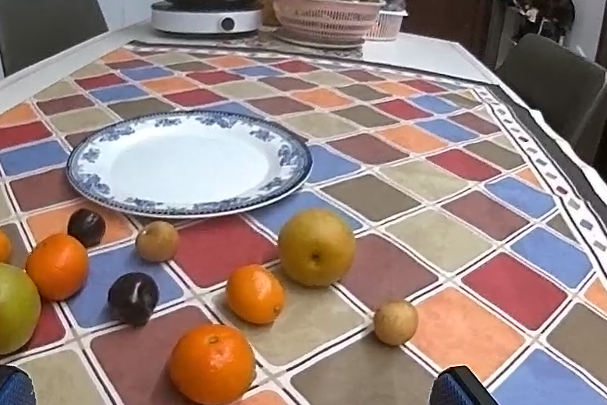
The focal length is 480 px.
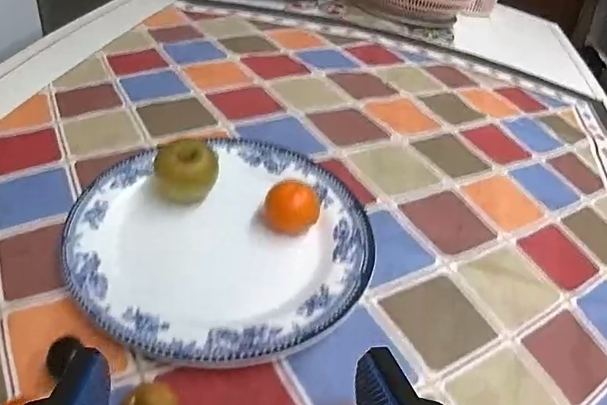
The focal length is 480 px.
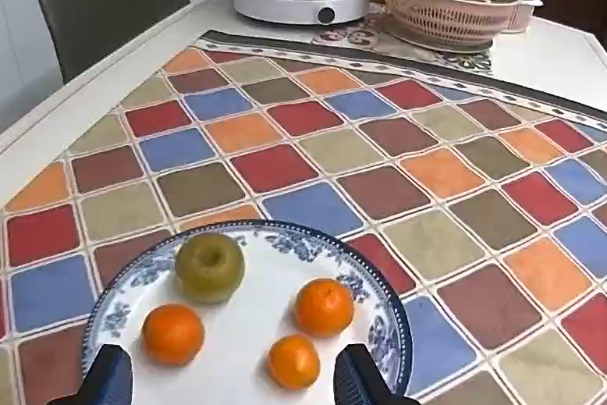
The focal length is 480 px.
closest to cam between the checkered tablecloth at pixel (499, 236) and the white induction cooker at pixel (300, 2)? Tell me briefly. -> Closer: the checkered tablecloth
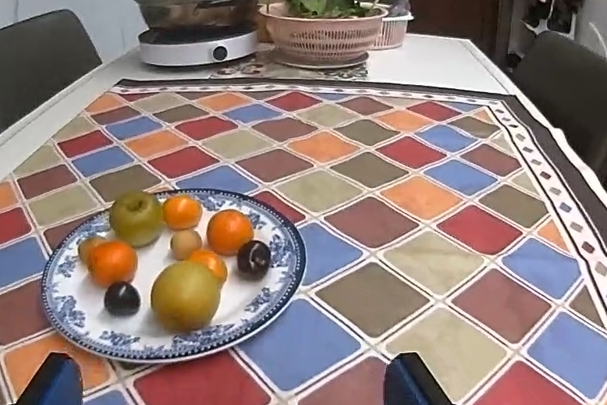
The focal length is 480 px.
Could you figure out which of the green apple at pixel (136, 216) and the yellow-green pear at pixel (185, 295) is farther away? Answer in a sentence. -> The more distant is the green apple.
